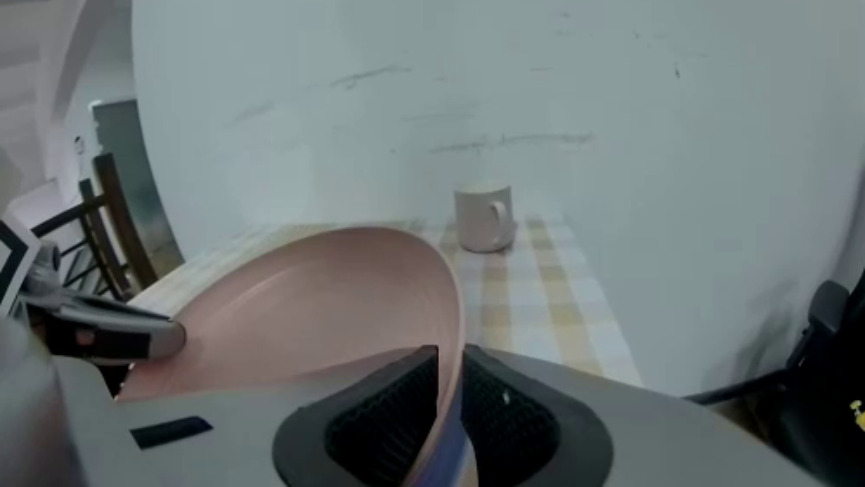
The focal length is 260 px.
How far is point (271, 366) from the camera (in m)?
0.162
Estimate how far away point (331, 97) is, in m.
0.460
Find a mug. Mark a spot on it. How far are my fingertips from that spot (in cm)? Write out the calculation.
Where the fingertips would meet: pixel (430, 343), depth ≈ 10.7 cm
Mug: pixel (484, 212), depth ≈ 34.3 cm
Forward = object depth − fingertip depth = 34.3 − 10.7 = 23.6 cm
Right of the fingertips ≈ 5.7 cm
Down from the fingertips ≈ -6.4 cm
Distance = √(forward² + right² + down²) = √(23.6² + 5.7² + (-6.4)²) = 25.1 cm
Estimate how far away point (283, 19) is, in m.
0.411
